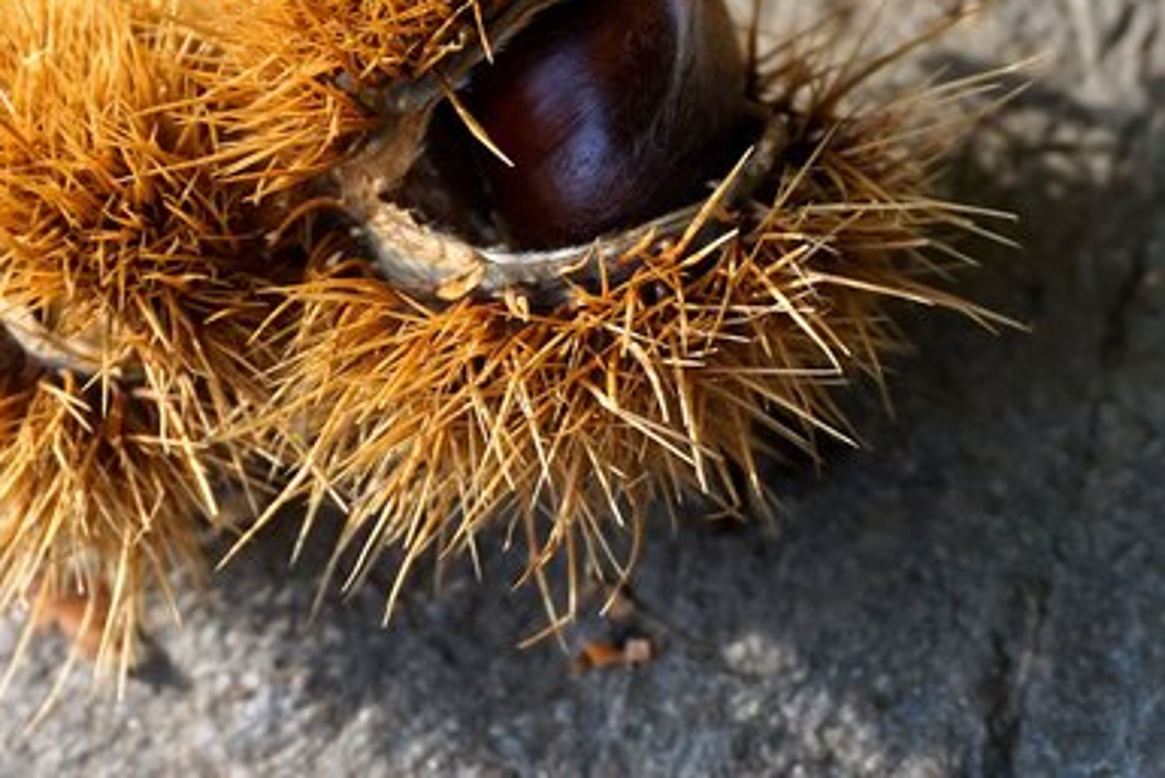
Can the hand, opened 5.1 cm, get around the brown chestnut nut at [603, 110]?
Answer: yes
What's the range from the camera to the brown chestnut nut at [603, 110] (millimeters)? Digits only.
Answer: 217
